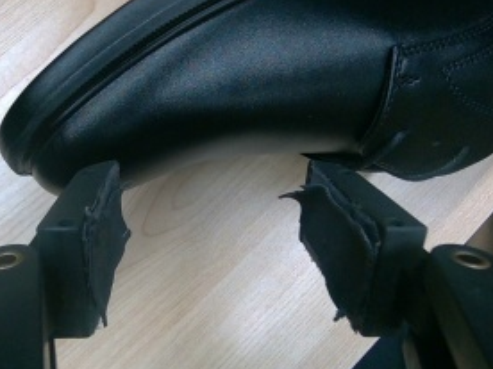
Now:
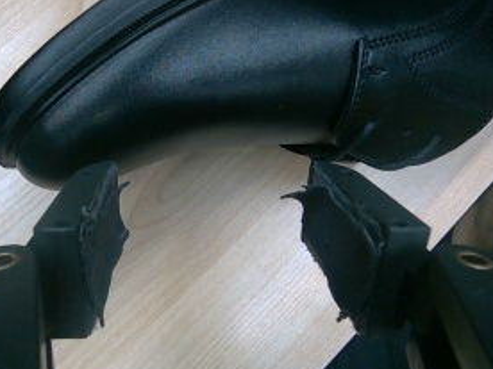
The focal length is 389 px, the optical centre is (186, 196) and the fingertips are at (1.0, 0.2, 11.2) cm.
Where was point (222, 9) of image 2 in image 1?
[253, 13]
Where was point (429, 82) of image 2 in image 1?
[463, 92]
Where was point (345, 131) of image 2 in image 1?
[374, 140]
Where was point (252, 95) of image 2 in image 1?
[281, 103]
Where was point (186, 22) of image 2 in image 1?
[216, 26]
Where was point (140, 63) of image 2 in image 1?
[168, 68]
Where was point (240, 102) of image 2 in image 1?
[269, 110]
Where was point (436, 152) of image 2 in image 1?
[463, 163]
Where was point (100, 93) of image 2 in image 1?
[126, 99]
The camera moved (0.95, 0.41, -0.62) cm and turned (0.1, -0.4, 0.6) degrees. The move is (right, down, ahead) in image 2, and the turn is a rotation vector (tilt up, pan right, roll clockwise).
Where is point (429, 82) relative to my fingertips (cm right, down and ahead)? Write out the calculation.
In image 1: (463, 92)
Lens distortion: small
Without the rotation = (463, 92) rotated by (-0.1, 0.4, -0.6) degrees = (466, 89)
Shift in x = 466 − 429 = 37 px
Pixels from centre = 466 − 186 = 280 px
Depth = (focal length × move right − pixels from centre × move ahead) ÷ shift = (389 × 0.95 − 280 × (-0.62)) ÷ 37 = (369.55 − (-173.6)) ÷ 37 = 543.15 ÷ 37 = 14.7 cm
Right of the camera = (x − centre x) × depth ÷ focal length = (429 − 186) × 14.7 ÷ 389 = 9.2 cm
Down from the camera = (y − centre y) × depth ÷ focal length = (82 − 196) × 14.7 ÷ 389 = -4.3 cm
From the fingertips = (right, down, depth) − fingertips = (9.2, -4.3, 14.7) − (1.0, 0.2, 11.2) = (8.2, -4.5, 3.5) cm
Is that point where the fingertips would close? no
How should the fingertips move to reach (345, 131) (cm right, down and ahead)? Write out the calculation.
In image 1: (374, 140)
Lens distortion: small
Without the rotation = (374, 140) rotated by (-0.1, 0.4, -0.6) degrees = (377, 139)
Shift in x = 377 − 345 = 32 px
Pixels from centre = 377 − 186 = 191 px
Depth = (focal length × move right − pixels from centre × move ahead) ÷ shift = (389 × 0.95 − 191 × (-0.62)) ÷ 32 = (369.55 − (-118.42)) ÷ 32 = 487.97 ÷ 32 = 15.2 cm
Right of the camera = (x − centre x) × depth ÷ focal length = (345 − 186) × 15.2 ÷ 389 = 6.2 cm
Down from the camera = (y − centre y) × depth ÷ focal length = (131 − 196) × 15.2 ÷ 389 = -2.5 cm
From the fingertips = (right, down, depth) − fingertips = (6.2, -2.5, 15.2) − (1.0, 0.2, 11.2) = (5.2, -2.7, 4.0) cm
Is that point where the fingertips would close? no
